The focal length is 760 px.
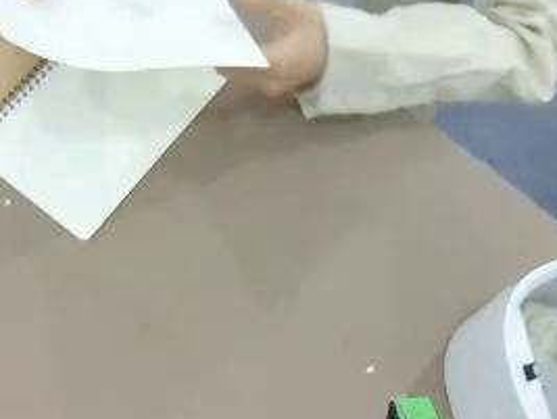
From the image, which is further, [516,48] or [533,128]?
[533,128]

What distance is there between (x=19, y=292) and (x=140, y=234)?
10.9cm

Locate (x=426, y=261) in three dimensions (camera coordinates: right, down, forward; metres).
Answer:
(0.123, 0.043, 0.623)

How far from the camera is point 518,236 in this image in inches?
25.17

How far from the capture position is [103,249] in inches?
23.68

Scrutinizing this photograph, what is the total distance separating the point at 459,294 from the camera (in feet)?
2.020

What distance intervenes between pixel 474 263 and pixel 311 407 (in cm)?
18.4

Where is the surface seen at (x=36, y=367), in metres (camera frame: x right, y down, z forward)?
(-0.188, 0.123, 0.562)

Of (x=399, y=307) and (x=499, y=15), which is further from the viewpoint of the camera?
(x=499, y=15)

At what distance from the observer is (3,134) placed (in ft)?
2.065

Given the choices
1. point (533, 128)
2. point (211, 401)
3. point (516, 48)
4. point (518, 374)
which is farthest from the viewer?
point (533, 128)

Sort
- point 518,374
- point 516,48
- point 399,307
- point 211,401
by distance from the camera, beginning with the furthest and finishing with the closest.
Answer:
point 516,48
point 399,307
point 211,401
point 518,374

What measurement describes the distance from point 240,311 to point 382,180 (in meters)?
0.167

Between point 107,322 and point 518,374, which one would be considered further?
point 107,322

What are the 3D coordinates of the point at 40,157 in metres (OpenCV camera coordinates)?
(-0.202, -0.045, 0.625)

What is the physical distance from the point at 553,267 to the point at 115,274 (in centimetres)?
33.3

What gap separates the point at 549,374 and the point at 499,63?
269mm

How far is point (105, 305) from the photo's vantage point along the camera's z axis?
23.05 inches

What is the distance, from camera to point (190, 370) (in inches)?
22.58

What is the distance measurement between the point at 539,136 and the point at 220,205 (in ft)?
4.269

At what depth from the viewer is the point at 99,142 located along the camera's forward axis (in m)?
0.635

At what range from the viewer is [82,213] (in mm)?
610

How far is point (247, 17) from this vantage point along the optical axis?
61.7 centimetres
